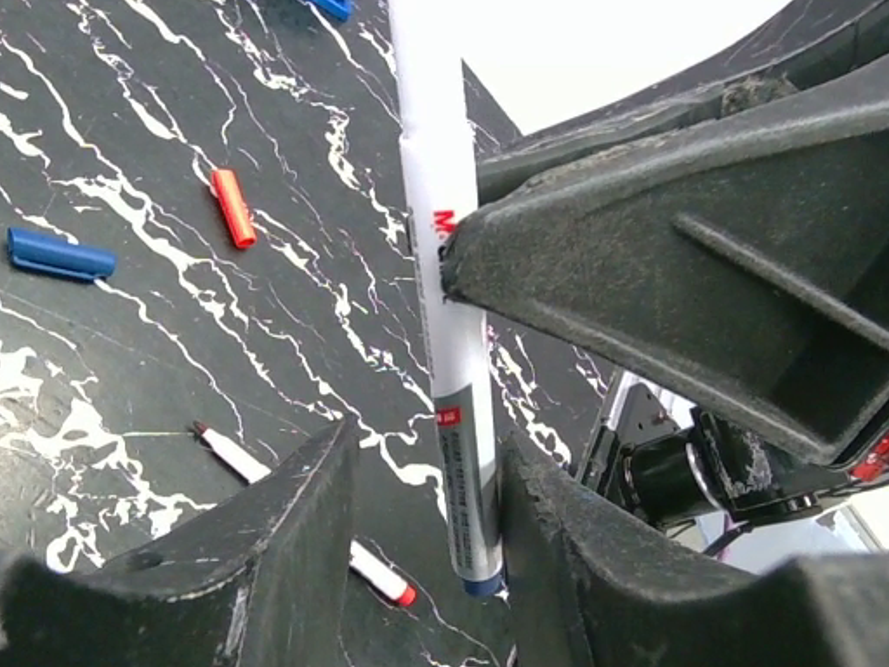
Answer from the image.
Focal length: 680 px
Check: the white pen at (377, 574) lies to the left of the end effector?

Yes

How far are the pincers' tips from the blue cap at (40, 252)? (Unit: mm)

My estimate: 214 mm.

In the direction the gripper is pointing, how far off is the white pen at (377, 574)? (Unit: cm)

About 4.9 cm along the axis.

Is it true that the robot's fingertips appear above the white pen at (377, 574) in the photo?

Yes.

